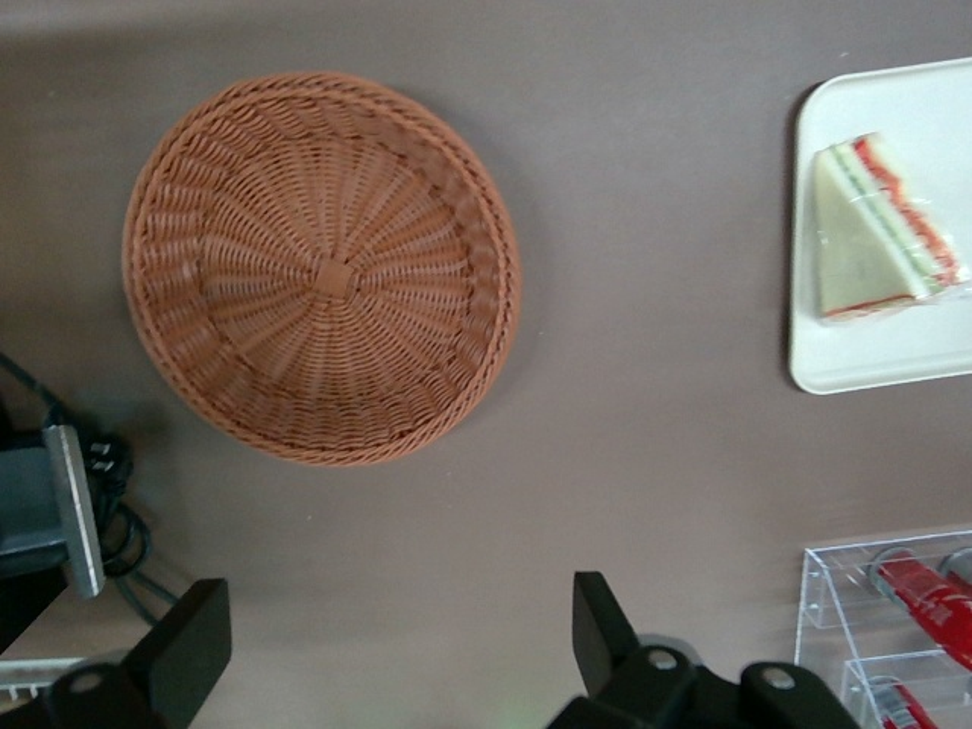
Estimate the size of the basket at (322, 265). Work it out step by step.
True size ≈ 28.9 cm
Edge pixels: (123, 268), (518, 268)
Apparent size = 518 - 123 = 395 px
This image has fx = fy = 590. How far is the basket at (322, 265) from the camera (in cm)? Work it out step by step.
Distance = focal length · true size / apparent size = 590 · 28.9 / 395 = 43.2 cm
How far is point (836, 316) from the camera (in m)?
0.503
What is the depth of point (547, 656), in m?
0.627
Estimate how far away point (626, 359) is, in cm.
52.5
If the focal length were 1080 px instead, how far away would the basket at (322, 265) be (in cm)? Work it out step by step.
Distance = focal length · true size / apparent size = 1080 · 28.9 / 395 = 79.0 cm
